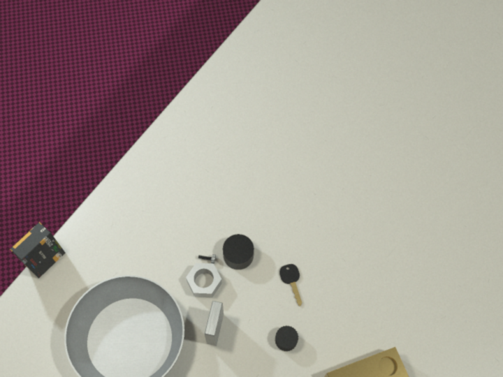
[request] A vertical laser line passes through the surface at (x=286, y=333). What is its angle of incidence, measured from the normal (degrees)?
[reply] 0°
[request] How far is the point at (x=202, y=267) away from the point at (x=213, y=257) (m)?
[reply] 0.022 m
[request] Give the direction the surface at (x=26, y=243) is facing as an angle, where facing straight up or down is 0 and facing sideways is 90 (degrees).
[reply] 0°
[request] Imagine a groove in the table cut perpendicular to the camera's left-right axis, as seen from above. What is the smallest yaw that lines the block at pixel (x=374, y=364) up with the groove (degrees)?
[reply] 68°
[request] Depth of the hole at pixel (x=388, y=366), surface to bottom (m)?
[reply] 0.007 m
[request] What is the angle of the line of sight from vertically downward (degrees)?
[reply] 24°
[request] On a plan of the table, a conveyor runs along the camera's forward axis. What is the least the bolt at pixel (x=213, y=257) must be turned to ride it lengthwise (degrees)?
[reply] 83°
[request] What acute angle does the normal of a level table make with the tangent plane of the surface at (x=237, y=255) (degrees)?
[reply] 90°
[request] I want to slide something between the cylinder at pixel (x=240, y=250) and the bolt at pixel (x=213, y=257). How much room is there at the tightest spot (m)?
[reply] 0.009 m
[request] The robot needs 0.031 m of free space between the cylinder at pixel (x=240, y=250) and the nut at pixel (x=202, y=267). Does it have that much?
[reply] no
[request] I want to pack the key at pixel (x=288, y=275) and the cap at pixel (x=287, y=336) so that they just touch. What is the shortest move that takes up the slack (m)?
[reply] 0.032 m
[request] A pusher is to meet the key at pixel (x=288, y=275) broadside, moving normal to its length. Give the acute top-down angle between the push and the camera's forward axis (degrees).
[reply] 74°
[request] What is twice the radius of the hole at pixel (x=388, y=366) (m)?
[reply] 0.022 m
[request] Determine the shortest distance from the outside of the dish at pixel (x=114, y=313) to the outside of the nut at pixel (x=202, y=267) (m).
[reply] 0.028 m
